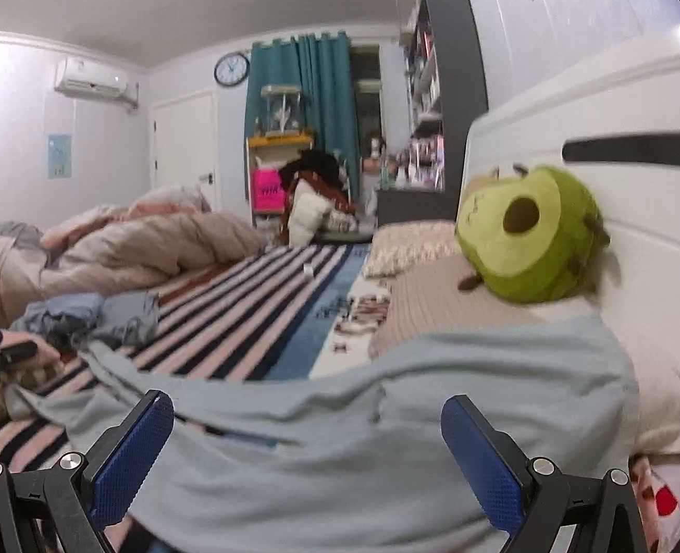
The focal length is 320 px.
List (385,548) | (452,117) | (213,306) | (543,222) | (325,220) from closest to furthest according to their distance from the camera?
(385,548) < (543,222) < (213,306) < (452,117) < (325,220)

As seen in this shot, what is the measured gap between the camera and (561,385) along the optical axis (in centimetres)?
24.1

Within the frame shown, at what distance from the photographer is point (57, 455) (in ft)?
0.77

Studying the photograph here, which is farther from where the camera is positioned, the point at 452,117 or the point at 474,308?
the point at 452,117

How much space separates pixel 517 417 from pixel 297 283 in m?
0.81

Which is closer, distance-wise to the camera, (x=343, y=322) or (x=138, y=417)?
(x=138, y=417)

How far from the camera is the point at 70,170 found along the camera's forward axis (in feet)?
6.78

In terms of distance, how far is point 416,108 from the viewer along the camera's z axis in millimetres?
2307

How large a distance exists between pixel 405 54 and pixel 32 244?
3309 mm

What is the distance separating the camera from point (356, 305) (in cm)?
76.9

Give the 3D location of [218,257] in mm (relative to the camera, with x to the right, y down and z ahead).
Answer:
(-466, -79, 1170)

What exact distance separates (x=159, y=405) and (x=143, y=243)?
3.228 feet

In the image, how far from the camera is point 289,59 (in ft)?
8.89

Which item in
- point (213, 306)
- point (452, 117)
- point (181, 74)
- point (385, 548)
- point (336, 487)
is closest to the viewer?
point (385, 548)

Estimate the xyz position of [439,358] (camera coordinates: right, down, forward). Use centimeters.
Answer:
(10.9, 8.7, 32.9)

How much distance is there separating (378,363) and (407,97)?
314.1 centimetres

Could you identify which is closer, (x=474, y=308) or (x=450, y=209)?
(x=474, y=308)

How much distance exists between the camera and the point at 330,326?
0.67 metres

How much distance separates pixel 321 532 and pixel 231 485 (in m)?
0.10

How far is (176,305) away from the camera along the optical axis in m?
0.79

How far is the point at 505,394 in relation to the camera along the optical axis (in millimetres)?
258

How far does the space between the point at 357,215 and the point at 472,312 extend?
1.92 m

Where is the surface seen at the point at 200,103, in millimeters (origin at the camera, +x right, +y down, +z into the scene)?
(-1502, -2003, 3001)
